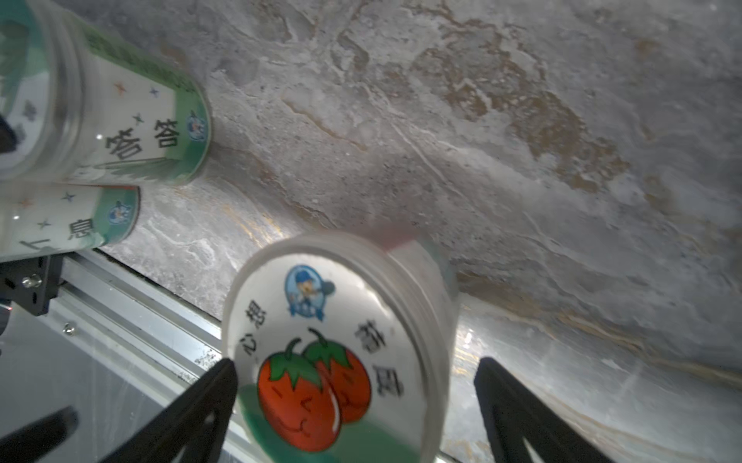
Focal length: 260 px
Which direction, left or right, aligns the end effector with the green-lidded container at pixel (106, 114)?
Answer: left
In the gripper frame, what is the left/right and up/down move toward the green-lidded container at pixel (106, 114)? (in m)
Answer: left: 0.126, up: 0.077
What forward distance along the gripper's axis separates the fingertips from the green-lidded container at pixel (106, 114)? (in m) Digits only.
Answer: 0.074
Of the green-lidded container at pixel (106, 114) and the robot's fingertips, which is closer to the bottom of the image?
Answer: the robot's fingertips
